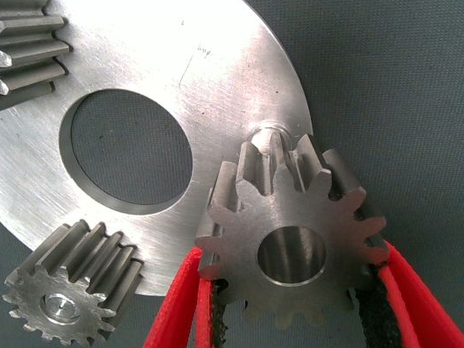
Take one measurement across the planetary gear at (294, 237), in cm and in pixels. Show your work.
Actual span ≈ 4.1 cm
Edge pixels: (216, 181), (363, 287)
Span in the image = √((363 − 216)² + (287 − 181)²) = 181 px
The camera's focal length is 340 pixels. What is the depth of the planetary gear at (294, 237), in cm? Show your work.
Distance = focal length × actual span ÷ span in the image = 340 × 4.1 ÷ 181 = 7.7 cm
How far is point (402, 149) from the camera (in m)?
0.120
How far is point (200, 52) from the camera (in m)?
0.103
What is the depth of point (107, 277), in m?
0.121
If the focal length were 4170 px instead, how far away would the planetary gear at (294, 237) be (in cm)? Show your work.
Distance = focal length × actual span ÷ span in the image = 4170 × 4.1 ÷ 181 = 94.5 cm
